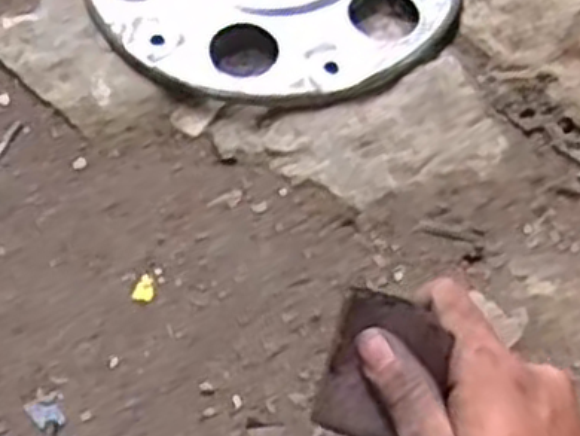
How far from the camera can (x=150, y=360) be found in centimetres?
60.5

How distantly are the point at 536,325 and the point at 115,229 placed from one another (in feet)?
0.825

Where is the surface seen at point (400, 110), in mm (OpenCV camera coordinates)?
(70, -69, 683)

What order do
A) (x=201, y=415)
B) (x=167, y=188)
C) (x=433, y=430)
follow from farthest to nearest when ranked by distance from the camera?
(x=167, y=188)
(x=201, y=415)
(x=433, y=430)

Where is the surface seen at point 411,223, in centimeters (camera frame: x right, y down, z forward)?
(7.3, 0.3, 65.2)

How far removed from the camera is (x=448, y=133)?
2.239ft

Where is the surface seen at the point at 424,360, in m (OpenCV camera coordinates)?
(0.054, 0.058, 0.440)

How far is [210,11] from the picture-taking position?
27.56 inches

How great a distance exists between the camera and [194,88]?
67.8 cm

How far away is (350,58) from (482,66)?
9.3cm

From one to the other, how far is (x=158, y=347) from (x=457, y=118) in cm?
24.3

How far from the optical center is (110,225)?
0.643 metres

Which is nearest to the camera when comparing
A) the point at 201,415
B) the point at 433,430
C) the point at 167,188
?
the point at 433,430

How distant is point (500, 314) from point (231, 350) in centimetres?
15.4

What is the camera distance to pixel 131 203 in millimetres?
651

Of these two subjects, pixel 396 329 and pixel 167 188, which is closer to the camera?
pixel 396 329

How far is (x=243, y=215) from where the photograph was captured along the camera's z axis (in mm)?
651

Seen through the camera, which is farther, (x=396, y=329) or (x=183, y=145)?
(x=183, y=145)

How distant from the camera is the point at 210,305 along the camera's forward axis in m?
0.621

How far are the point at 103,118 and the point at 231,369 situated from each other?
0.186 metres

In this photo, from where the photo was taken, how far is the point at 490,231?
0.651 metres
